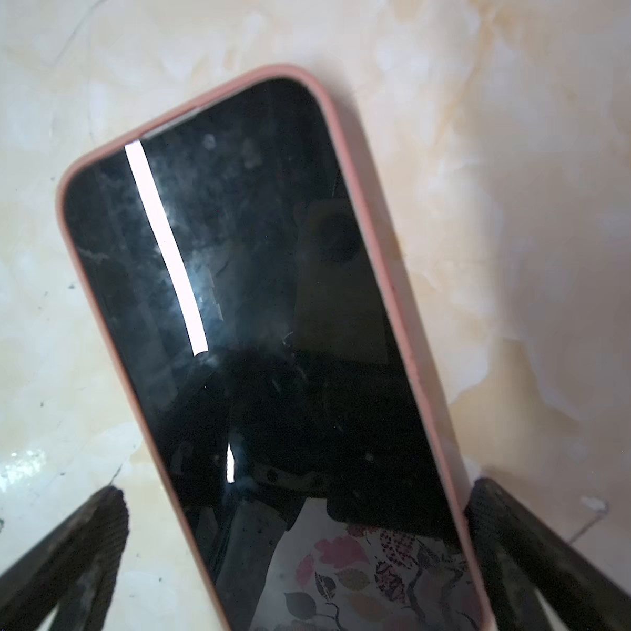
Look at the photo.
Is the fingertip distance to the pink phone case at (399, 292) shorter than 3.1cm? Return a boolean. false
